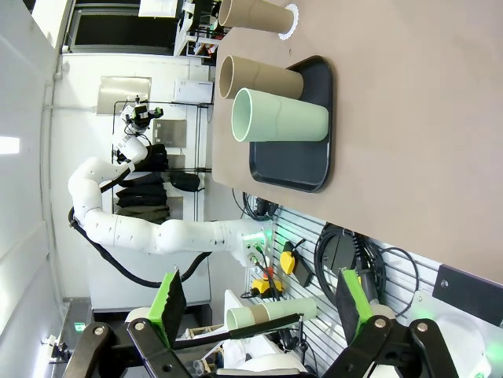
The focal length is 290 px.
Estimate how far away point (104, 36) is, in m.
3.605
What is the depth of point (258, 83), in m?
0.503
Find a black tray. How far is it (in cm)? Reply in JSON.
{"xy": [297, 165], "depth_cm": 58.9}
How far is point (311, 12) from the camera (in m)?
0.503
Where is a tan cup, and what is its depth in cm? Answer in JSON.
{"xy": [240, 72], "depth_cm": 48.2}
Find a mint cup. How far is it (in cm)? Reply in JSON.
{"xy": [264, 117], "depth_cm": 42.0}
